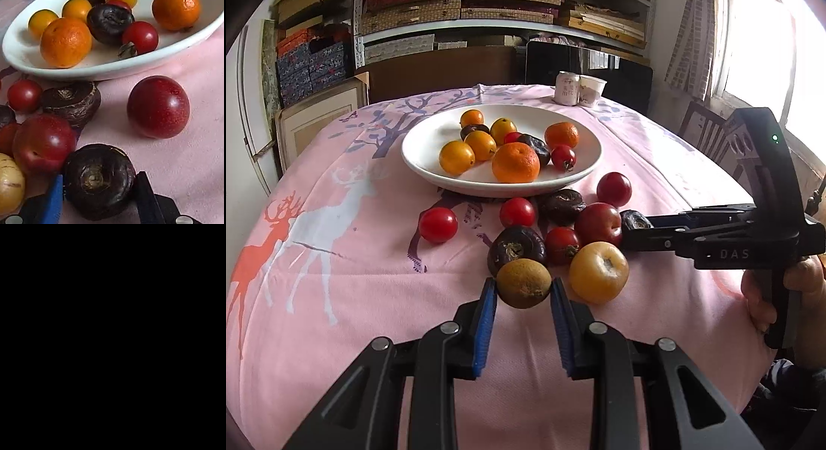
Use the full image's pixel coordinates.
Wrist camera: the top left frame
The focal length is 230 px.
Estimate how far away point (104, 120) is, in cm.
16.4
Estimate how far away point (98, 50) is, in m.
0.206
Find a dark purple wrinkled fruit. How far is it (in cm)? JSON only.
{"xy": [100, 180], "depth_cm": 11.2}
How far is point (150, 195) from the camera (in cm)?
9.7
